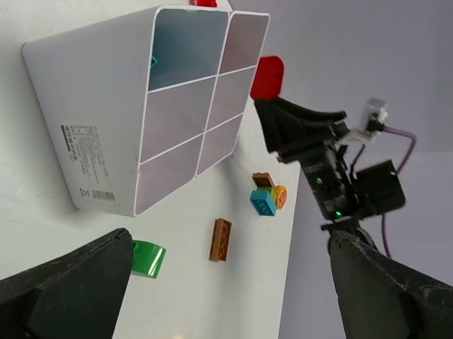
In image coordinates, the brown lego seen at (222, 228) lies on the following side of the gripper: left.
The green lego seen at (147, 258) is, relative to the gripper in this image, on the left.
Pushing the brown lego seen at (222, 228) to the green lego seen at (147, 258) moves it, in depth from the camera, closer
